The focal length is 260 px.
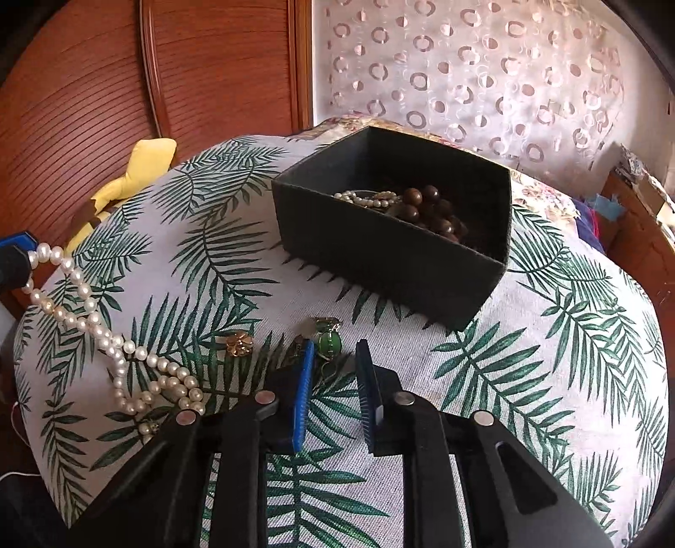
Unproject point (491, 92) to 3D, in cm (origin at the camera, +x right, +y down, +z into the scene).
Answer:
(106.0, -131.5, 116.4)

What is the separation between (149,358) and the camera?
122 millimetres

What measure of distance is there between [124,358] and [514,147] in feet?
7.049

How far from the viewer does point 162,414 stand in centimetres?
10.4

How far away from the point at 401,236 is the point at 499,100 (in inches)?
77.33

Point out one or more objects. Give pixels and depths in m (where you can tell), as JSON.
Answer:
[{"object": "white pearl necklace", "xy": [91, 318]}, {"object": "black square box", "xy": [392, 257], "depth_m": 0.124}, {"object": "green-stone pendant", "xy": [328, 344], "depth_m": 0.128}]

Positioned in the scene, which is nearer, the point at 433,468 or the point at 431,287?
the point at 433,468

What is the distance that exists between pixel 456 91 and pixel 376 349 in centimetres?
198.9

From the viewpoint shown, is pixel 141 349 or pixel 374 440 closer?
pixel 374 440

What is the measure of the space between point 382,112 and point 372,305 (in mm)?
2097

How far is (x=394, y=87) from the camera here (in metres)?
1.495

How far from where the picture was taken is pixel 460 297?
0.117m

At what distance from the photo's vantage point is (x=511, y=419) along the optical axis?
0.328 feet

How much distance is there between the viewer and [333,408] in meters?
0.112

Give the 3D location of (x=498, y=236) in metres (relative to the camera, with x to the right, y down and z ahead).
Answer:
(0.093, -0.028, 0.127)

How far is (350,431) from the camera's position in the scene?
0.105m

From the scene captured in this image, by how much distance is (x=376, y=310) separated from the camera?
0.482 ft

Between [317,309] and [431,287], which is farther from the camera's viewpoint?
[317,309]
